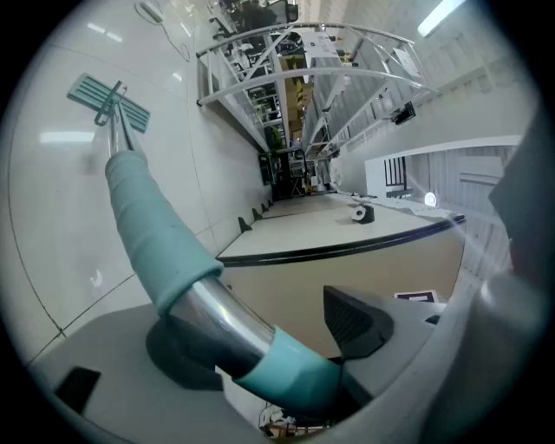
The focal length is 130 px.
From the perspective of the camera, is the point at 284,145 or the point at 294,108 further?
the point at 284,145

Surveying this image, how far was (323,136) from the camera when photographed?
2417 mm

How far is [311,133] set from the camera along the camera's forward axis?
179.1 cm

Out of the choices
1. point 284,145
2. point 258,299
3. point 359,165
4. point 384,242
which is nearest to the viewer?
point 384,242

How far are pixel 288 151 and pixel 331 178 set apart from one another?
2223mm

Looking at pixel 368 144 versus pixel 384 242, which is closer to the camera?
pixel 384 242

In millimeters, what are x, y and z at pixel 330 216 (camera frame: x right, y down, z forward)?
(474, -52, 1127)

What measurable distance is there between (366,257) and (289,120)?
1845 millimetres

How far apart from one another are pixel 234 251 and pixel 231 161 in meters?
0.86

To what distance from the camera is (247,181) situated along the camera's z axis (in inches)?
60.03

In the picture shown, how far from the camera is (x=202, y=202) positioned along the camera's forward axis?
69.8 centimetres

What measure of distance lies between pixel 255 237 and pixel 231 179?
57.4 centimetres

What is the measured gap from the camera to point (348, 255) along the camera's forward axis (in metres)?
0.58

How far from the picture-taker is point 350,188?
3792mm

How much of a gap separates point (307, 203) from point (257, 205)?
822mm

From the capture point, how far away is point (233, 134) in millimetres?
1226

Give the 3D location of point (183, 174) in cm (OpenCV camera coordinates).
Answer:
(-48.3, -24.3, 56.3)

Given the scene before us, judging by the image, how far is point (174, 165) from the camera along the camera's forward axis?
0.50m

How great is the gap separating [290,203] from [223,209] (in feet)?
5.45

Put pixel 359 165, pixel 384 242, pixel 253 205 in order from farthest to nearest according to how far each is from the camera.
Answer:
1. pixel 359 165
2. pixel 253 205
3. pixel 384 242

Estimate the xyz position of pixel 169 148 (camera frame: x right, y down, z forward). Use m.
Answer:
(-0.516, -0.350, 0.468)

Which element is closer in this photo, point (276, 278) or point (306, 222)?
point (276, 278)

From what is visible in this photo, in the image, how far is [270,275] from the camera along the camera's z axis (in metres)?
0.64
